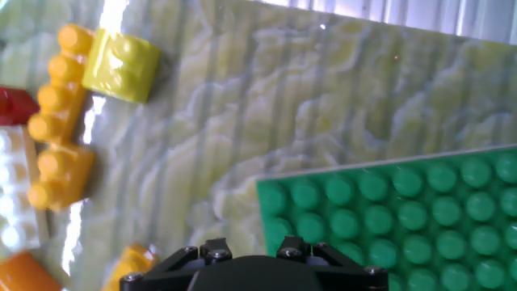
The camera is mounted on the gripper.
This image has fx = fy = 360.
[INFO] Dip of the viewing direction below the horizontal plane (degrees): 87
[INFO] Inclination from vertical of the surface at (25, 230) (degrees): 47
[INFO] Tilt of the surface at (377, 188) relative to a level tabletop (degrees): 8
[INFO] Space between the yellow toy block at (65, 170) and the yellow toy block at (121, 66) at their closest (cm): 6.0
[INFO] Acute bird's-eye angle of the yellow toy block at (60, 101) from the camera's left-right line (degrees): 71
